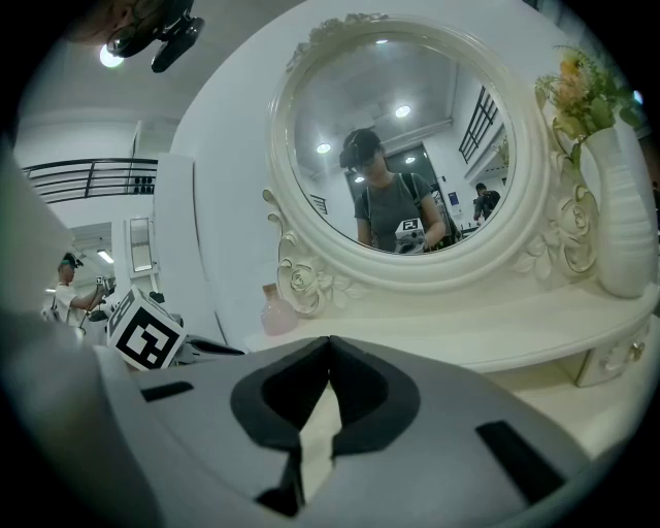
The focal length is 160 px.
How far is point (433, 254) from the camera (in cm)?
20.6
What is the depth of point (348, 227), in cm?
28.8
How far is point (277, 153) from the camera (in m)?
0.31
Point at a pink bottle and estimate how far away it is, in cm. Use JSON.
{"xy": [278, 316], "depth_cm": 30.5}
